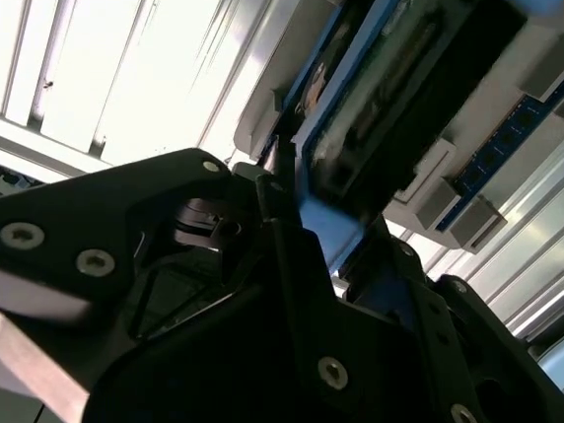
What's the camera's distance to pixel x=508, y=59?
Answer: 23.6 cm.
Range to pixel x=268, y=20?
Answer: 22.7 cm.
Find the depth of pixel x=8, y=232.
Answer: 6.8 cm.
